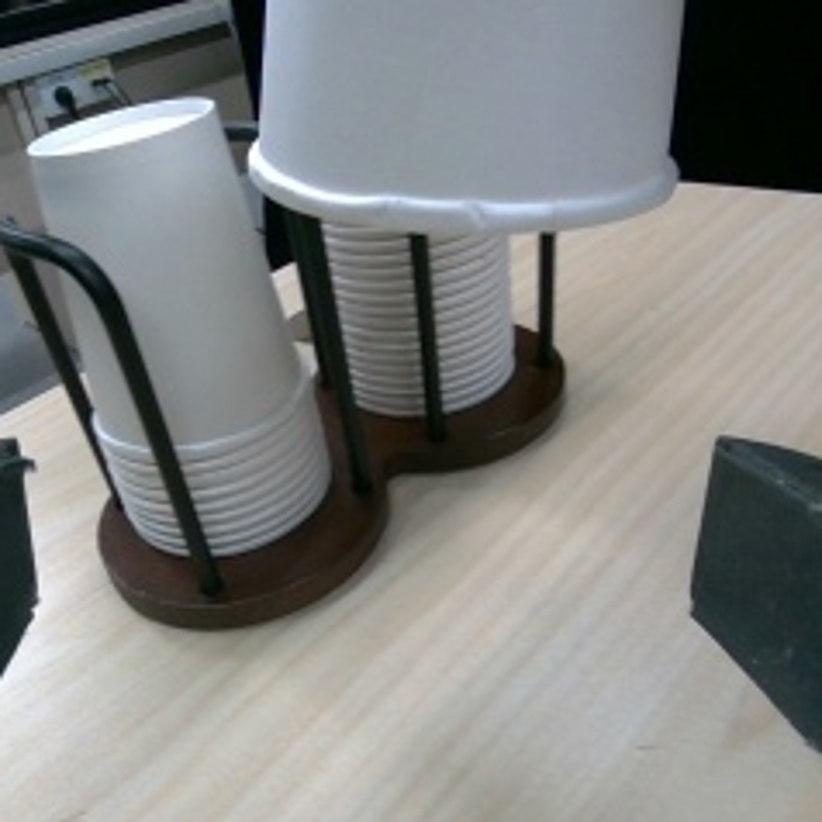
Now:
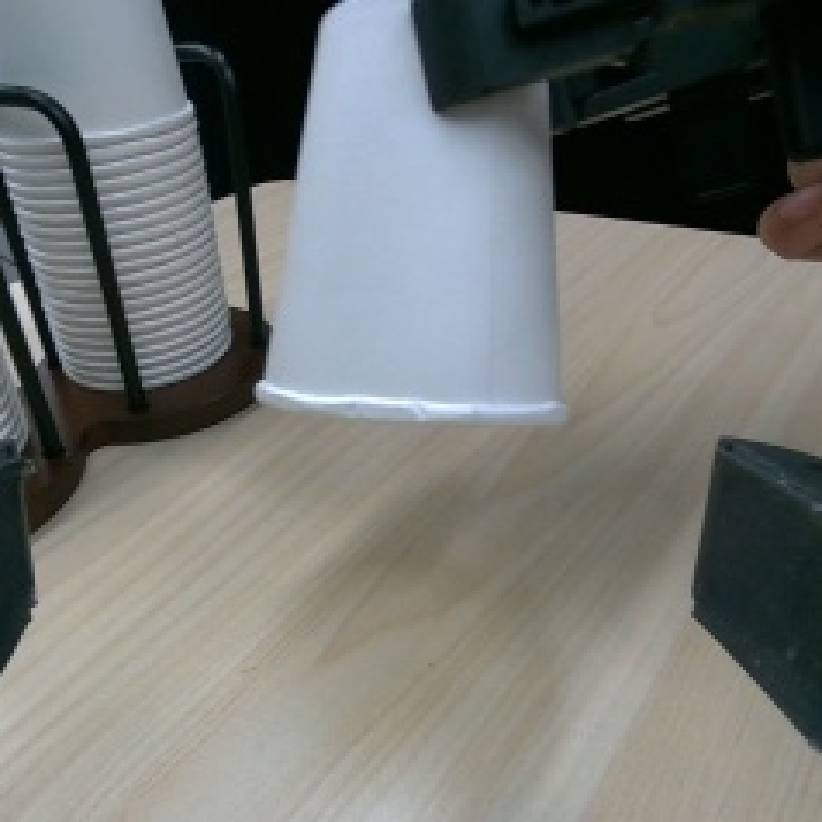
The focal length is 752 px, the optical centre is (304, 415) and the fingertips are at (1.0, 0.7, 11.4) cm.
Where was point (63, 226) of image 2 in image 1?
[377, 256]
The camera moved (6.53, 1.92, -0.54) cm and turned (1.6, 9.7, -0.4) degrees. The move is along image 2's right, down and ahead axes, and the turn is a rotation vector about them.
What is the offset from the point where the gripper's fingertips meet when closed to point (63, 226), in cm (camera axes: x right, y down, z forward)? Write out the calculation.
Match in image 1: (377, 256)
Lens distortion: small
With the camera's turn undone = (377, 256) rotated by (-1.6, -9.7, 0.4) degrees = (250, 278)
Parallax in x = 250 − 63 = 187 px
Pixels from centre = 250 − 304 = -54 px
Depth = (focal length × move right − pixels from centre × move ahead) ÷ parallax = (752 × 6.53 − (-54) × (-0.54)) ÷ 187 = (4910.56 − 29.16) ÷ 187 = 4881.4 ÷ 187 = 26.1 cm
Right of the camera = (x − centre x) × depth ÷ focal length = (63 − 304) × 26.1 ÷ 752 = -8.4 cm
Down from the camera = (y − centre y) × depth ÷ focal length = (226 − 415) × 26.1 ÷ 752 = -6.6 cm
From the fingertips = (right, down, depth) − fingertips = (-8.4, -6.6, 26.1) − (1.0, 0.7, 11.4) = (-9.4, -7.3, 14.7) cm
Would the fingertips close on that exact spot? no
